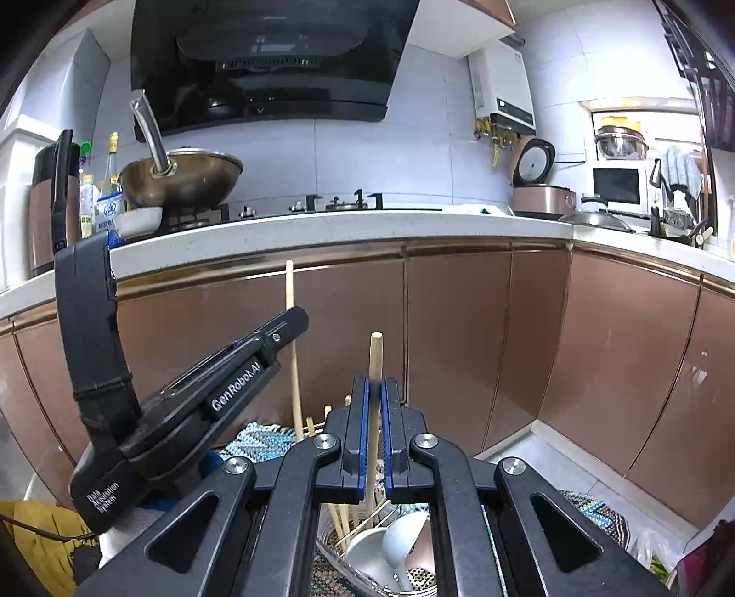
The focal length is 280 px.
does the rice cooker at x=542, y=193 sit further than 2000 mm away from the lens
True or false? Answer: false
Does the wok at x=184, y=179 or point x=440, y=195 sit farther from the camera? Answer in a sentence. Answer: I think point x=440, y=195.
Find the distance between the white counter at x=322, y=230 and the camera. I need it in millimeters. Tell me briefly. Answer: Depth: 405 mm.
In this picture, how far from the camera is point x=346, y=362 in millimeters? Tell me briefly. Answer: About 498 mm.
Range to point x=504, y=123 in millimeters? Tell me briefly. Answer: Maybe 1005 mm.
